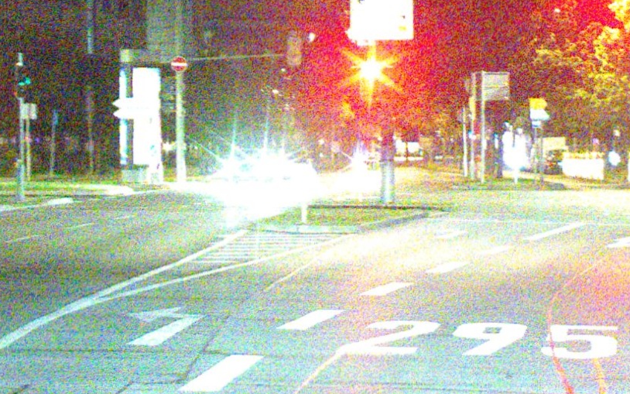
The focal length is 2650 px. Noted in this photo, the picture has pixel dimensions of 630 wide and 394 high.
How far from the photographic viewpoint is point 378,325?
77.6ft

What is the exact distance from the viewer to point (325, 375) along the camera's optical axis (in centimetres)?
1844

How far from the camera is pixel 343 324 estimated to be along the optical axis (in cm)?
2362

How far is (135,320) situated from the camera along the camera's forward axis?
2313 cm

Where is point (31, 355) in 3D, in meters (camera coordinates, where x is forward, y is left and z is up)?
(19.22, 2.06, -1.14)

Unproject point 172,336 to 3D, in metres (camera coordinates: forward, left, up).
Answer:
(21.32, 1.14, -1.11)

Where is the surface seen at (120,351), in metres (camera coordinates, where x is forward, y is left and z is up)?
(19.56, 1.43, -1.13)

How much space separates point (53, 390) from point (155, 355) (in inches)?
107

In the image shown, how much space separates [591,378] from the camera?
18.6m

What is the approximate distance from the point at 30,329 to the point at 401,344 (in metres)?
3.07

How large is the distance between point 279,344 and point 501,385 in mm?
3437

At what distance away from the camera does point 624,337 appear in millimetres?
22685

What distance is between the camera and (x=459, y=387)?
57.7ft

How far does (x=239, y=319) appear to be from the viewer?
23638mm

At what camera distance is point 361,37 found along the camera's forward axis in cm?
6354
